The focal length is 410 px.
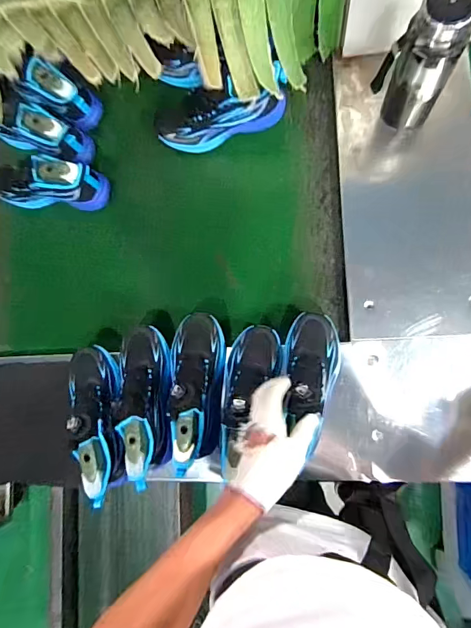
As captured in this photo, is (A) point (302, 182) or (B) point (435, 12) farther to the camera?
(A) point (302, 182)

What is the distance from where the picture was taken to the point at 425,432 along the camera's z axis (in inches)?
27.24

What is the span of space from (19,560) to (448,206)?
67.22 inches

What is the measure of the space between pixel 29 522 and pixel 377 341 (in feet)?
4.573

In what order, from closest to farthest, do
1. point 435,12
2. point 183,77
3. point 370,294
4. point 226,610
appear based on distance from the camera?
point 226,610 → point 435,12 → point 370,294 → point 183,77

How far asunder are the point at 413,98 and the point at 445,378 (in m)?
0.460

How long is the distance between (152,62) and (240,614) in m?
0.870

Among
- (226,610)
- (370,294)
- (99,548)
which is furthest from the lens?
(99,548)

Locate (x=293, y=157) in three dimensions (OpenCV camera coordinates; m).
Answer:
(0.112, -0.304, 0.801)

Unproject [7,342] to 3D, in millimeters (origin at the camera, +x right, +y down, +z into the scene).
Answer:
(-504, 62, 912)

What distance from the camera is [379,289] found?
723 mm

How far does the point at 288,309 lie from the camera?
0.781 metres

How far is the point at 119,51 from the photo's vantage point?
2.446ft

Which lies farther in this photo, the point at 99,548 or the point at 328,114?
the point at 99,548

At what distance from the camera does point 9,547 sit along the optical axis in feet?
4.709

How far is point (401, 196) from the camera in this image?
2.403ft

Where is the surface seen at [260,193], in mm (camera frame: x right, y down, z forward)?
(50, -238, 813)

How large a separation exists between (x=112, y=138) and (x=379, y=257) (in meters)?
0.590

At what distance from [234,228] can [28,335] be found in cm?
54.2

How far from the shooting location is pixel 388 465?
0.697 m

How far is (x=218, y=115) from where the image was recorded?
2.449 ft

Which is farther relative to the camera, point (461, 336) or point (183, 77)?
point (183, 77)

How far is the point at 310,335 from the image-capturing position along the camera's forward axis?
0.668m
